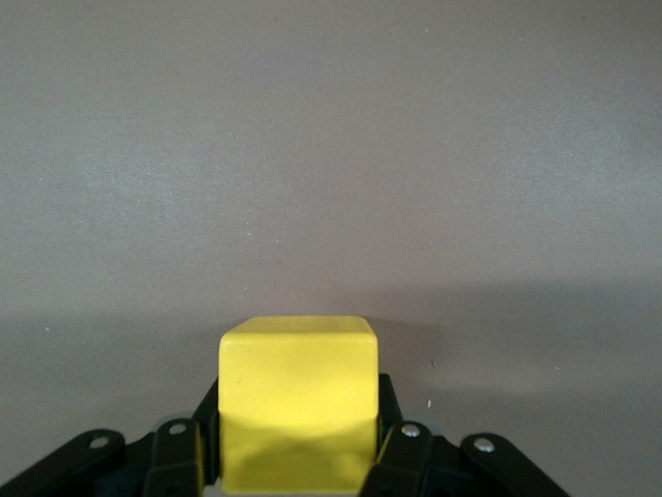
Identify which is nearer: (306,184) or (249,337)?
(249,337)

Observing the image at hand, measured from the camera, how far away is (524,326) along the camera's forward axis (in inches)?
6.47

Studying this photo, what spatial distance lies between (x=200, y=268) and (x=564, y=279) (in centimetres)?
15.2

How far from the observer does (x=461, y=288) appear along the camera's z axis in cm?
16.6

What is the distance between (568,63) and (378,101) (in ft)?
0.256

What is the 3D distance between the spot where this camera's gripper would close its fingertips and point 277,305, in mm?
39

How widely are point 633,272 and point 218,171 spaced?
176 millimetres

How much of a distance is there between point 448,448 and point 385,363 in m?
0.057

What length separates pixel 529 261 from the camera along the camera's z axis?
0.537ft

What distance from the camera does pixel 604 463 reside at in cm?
16.4

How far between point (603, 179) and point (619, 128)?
0.021m

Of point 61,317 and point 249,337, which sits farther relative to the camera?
point 61,317

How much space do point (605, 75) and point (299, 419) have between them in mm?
175

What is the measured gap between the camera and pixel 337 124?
0.167m

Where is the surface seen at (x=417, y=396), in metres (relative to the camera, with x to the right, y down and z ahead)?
(0.035, 0.061, 0.168)

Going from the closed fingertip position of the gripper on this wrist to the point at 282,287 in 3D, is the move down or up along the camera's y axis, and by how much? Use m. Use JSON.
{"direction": "up", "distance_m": 0.044}

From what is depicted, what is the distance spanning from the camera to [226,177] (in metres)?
0.170

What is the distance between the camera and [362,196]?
167 mm

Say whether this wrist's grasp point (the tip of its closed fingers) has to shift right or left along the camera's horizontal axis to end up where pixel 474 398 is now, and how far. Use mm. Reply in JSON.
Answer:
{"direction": "right", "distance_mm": 70}

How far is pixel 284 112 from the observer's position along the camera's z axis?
0.168 metres

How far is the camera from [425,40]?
0.537ft

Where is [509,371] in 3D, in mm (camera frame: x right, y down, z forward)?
(73, 50, 165)

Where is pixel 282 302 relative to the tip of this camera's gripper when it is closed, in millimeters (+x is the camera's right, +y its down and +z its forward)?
(-11, -37, 6)

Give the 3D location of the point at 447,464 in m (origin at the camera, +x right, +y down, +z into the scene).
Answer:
(0.030, 0.057, 0.106)
